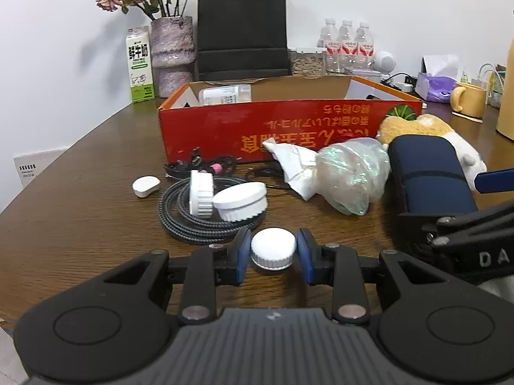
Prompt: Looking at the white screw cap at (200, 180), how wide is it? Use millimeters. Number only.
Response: 18

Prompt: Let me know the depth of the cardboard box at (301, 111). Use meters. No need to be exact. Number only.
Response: 0.29

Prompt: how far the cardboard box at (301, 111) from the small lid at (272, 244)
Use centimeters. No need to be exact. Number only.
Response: 19

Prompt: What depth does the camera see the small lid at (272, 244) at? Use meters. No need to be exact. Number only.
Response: 0.14

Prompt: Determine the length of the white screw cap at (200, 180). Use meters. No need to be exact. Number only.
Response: 0.04

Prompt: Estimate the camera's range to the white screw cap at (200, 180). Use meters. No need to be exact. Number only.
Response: 0.20

